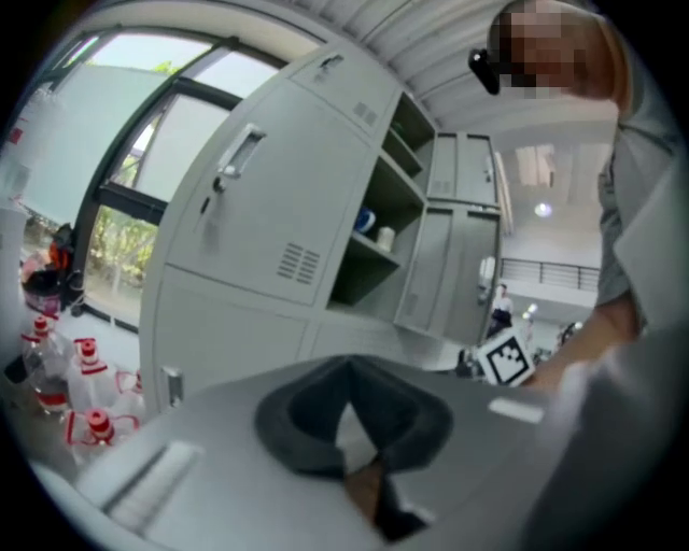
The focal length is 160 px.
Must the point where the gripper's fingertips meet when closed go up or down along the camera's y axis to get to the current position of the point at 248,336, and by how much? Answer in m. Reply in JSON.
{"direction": "down", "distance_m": 0.051}

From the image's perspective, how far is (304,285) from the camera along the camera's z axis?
29.7 centimetres

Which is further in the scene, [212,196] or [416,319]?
[416,319]

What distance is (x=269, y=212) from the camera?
248 mm

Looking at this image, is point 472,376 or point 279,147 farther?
point 279,147

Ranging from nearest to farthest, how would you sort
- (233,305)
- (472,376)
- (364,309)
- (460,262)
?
1. (472,376)
2. (233,305)
3. (460,262)
4. (364,309)

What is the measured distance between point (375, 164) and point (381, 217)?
30.5 cm

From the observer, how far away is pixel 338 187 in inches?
12.36

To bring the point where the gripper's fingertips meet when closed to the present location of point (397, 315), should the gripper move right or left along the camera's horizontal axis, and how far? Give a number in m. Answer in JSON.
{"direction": "right", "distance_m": 0.151}

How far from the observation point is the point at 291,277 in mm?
281

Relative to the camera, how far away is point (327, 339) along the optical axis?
1.110 ft

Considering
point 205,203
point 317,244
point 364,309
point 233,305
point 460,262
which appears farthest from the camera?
point 364,309

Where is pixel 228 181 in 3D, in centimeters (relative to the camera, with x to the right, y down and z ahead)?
(-18.4, -15.0, 20.3)

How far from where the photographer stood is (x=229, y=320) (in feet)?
0.749

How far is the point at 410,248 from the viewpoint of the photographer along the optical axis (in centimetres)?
53.3

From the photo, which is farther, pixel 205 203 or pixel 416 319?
pixel 416 319

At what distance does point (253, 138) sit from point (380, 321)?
0.500 m

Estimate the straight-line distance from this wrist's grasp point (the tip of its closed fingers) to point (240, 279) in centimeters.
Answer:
22.0

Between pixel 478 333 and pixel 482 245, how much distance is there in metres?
0.248

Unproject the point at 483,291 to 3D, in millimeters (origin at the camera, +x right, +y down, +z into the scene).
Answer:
(375, 41, 360)

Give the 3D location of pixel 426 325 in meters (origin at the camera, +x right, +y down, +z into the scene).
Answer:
(0.233, 0.142, 0.424)

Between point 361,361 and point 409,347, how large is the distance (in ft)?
1.734

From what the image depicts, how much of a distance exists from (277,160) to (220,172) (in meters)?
0.099

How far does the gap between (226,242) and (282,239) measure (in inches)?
3.58

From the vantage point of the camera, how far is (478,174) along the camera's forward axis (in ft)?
1.438

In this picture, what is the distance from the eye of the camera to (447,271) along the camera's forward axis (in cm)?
42.3

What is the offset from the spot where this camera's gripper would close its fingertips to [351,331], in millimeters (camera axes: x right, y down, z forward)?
(7, 80, 264)
